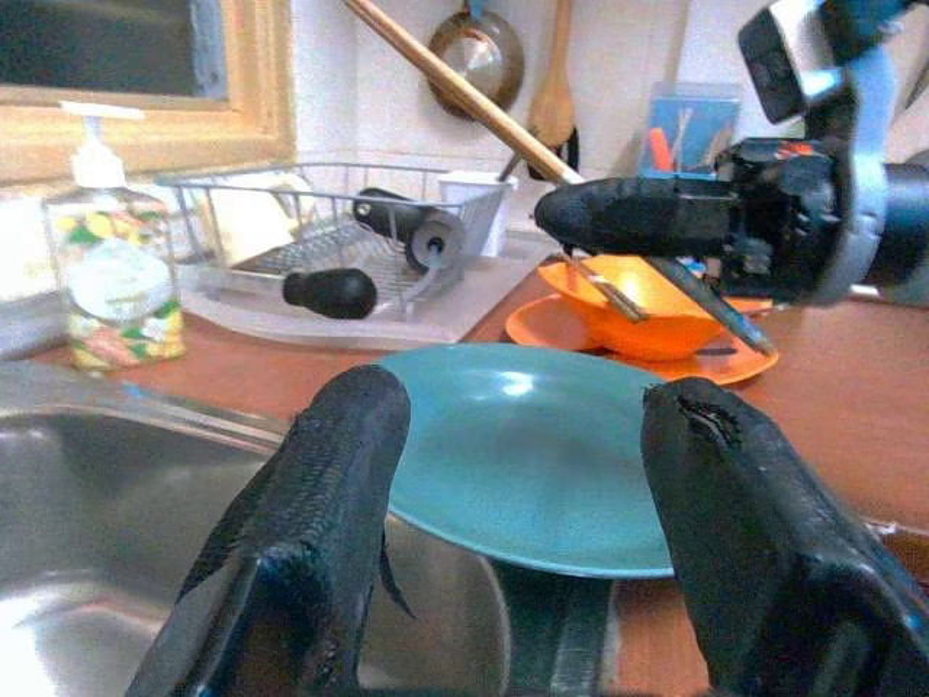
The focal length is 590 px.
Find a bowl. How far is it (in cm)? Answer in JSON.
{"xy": [678, 325], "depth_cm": 45.4}
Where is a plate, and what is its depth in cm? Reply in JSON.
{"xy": [520, 471], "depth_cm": 31.7}
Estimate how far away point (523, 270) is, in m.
0.722
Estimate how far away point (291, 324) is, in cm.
48.5
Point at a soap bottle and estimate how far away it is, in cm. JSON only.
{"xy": [108, 228], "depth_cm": 39.5}
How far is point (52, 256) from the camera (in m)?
0.394
